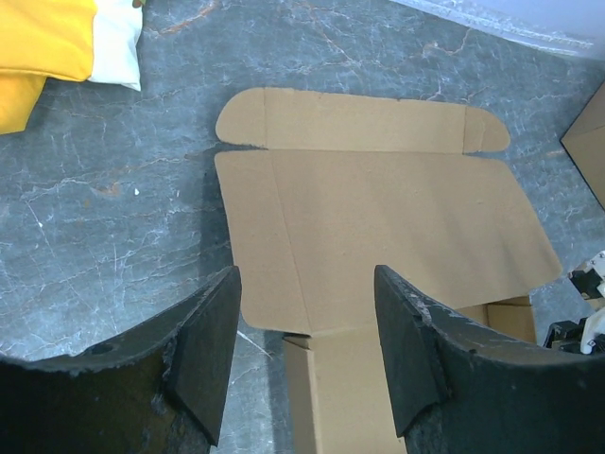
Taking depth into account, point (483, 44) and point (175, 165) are 44.9cm apart.
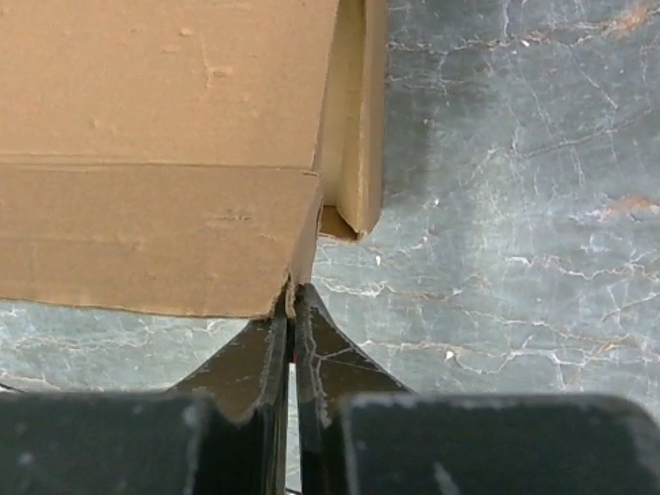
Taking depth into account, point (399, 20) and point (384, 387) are 27.2cm apart.
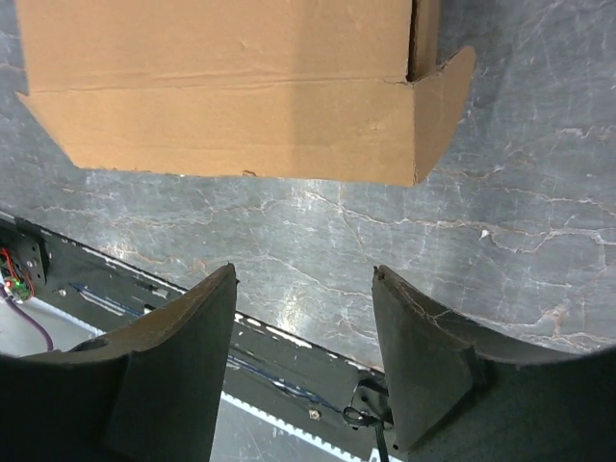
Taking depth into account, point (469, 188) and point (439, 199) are 2.1cm apart.
